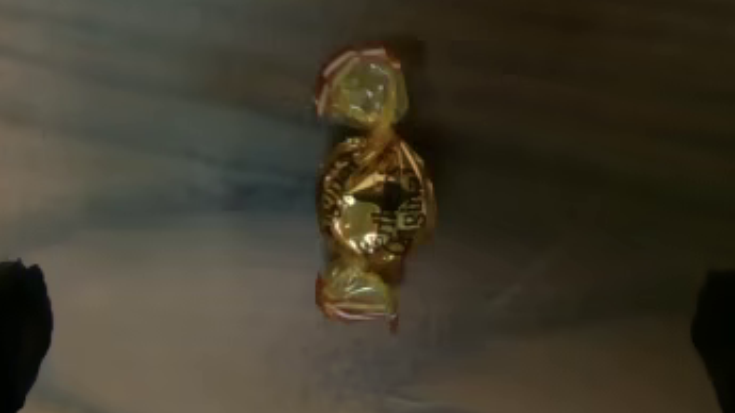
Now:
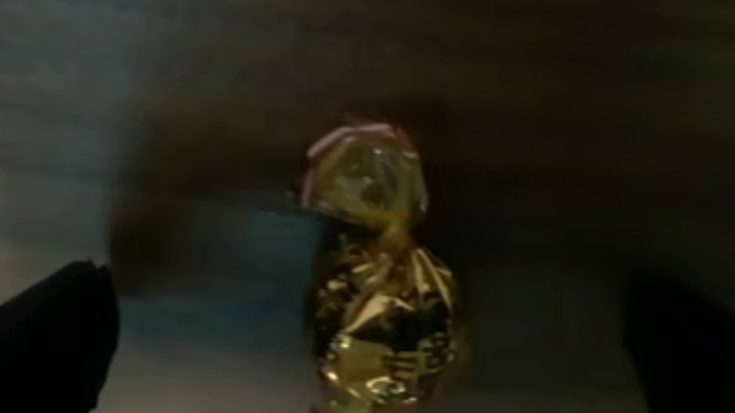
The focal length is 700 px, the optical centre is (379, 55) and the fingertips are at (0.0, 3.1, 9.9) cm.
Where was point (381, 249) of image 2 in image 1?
[374, 139]
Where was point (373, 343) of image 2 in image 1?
[368, 203]
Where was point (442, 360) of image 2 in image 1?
[415, 220]
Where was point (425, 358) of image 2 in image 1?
[402, 217]
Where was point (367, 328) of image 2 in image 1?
[363, 193]
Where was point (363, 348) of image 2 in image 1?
[361, 206]
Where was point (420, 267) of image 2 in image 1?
[401, 153]
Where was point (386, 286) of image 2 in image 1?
[377, 165]
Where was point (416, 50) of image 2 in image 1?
out of view
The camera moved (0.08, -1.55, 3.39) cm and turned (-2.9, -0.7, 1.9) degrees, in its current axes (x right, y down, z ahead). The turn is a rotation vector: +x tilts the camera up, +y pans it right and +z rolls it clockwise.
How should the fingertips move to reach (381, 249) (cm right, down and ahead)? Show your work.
Match in image 1: (374, 139)
Lens distortion: small
Corrected for the turn = (374, 139) rotated by (2.9, 0.7, -1.9) degrees = (385, 103)
Parallax in y = 103 - 249 = -146 px
Pixels from centre = 103 - 55 = 48 px
Depth = (focal length * move down - pixels from centre * move ahead) / parallax = (700 * (-1.55) - 48 * 3.39) / (-146) = (-1085 - 162.72) / (-146) = -1247.72 / (-146) = 8.5 cm
Right of the camera = (x - centre x) * depth / focal length = (381 - 379) * 8.5 / 700 = 0.0 cm
Down from the camera = (y - centre y) * depth / focal length = (249 - 55) * 8.5 / 700 = 2.4 cm
From the fingertips = (right, down, depth) - fingertips = (0.0, 2.4, 8.5) - (0.0, 3.1, 9.9) = (0.0, -0.7, -1.4) cm
Between the fingers? maybe
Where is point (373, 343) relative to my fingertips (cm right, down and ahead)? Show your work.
Match in image 1: (368, 203)
Lens distortion: small
Corrected for the turn = (368, 203) rotated by (2.9, 0.7, -1.9) degrees = (381, 166)
Parallax in y = 166 - 343 = -177 px
Pixels from centre = 166 - 55 = 111 px
Depth = (focal length * move down - pixels from centre * move ahead) / parallax = (700 * (-1.55) - 111 * 3.39) / (-177) = (-1085 - 376.29) / (-177) = -1461.29 / (-177) = 8.3 cm
Right of the camera = (x - centre x) * depth / focal length = (373 - 379) * 8.3 / 700 = -0.1 cm
Down from the camera = (y - centre y) * depth / focal length = (343 - 55) * 8.3 / 700 = 3.4 cm
From the fingertips = (right, down, depth) - fingertips = (-0.1, 3.4, 8.3) - (0.0, 3.1, 9.9) = (-0.1, 0.3, -1.6) cm
Between the fingers? yes
